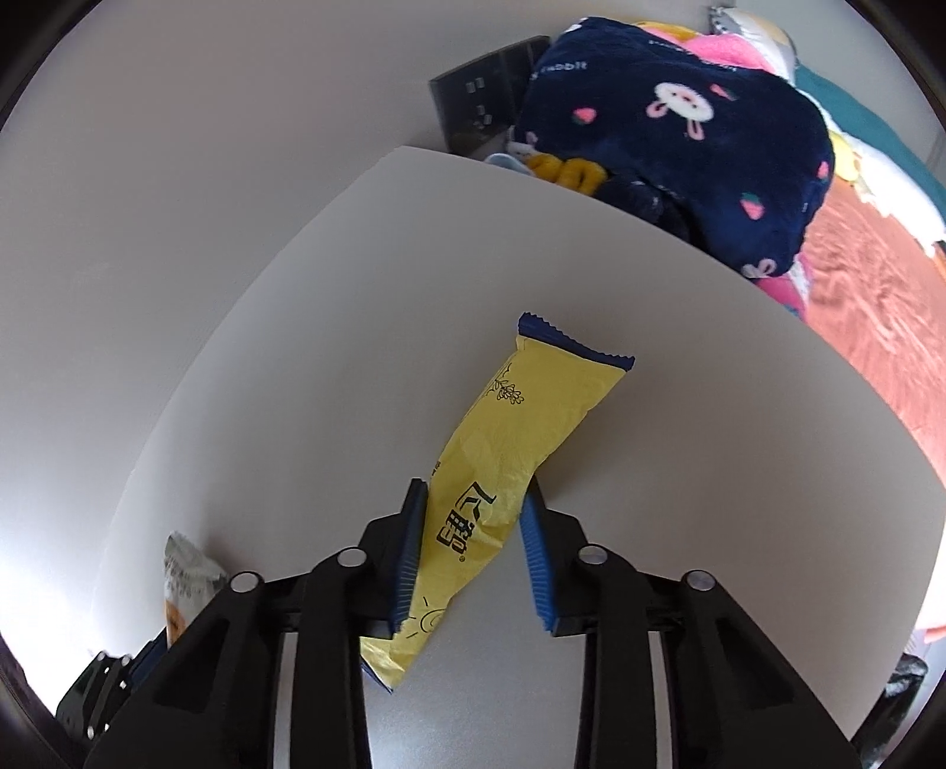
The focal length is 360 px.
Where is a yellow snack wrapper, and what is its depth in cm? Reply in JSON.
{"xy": [553, 380], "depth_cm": 11.6}
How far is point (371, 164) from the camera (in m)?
0.214
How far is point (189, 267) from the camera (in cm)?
15.3
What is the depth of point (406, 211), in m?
0.189
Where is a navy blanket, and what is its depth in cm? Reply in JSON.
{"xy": [714, 153], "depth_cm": 17.1}
